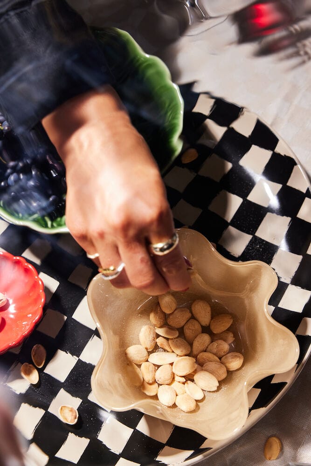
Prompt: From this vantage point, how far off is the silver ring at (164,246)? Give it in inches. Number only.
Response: 16.2

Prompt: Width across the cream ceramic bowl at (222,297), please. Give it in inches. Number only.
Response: 6.8

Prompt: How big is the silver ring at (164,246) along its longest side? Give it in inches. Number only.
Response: 0.9

